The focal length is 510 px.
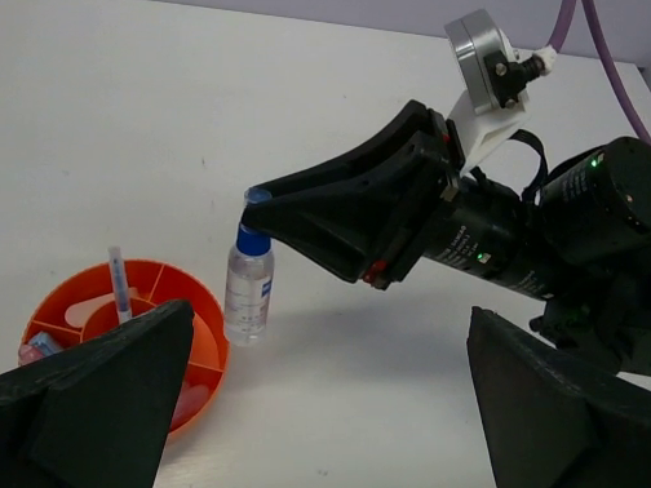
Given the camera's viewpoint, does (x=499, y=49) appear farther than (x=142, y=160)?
No

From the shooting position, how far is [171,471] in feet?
1.441

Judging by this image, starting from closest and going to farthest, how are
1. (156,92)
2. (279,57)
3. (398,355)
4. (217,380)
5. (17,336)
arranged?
(217,380)
(17,336)
(398,355)
(156,92)
(279,57)

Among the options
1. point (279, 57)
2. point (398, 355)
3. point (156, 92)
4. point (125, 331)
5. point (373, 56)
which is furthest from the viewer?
point (373, 56)

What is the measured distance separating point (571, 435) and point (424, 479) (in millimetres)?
461

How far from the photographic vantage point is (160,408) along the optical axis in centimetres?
12.6

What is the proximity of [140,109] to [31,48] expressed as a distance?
14.4 cm

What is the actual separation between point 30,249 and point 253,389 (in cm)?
25.5

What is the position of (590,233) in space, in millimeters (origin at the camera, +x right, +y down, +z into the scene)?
(138, -6, 257)

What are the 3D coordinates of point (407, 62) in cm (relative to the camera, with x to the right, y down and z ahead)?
(12.4, -27.2, 76.4)

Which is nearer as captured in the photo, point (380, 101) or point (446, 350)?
point (446, 350)

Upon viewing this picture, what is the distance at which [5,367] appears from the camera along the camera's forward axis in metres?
0.447

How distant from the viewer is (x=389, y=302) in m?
0.568

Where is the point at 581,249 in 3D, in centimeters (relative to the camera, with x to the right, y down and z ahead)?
(13.9, 0.3, 26.8)

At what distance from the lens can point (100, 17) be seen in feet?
2.146

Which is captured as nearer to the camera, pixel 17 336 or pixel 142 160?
pixel 17 336

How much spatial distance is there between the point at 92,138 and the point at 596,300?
1.723 feet

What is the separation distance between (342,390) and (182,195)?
0.896 feet

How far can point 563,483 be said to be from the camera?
79mm

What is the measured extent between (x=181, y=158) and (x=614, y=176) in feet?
1.531

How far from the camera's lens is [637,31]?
85.5 centimetres

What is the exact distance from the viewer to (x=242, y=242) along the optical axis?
331 mm

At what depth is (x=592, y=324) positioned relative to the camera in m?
0.295
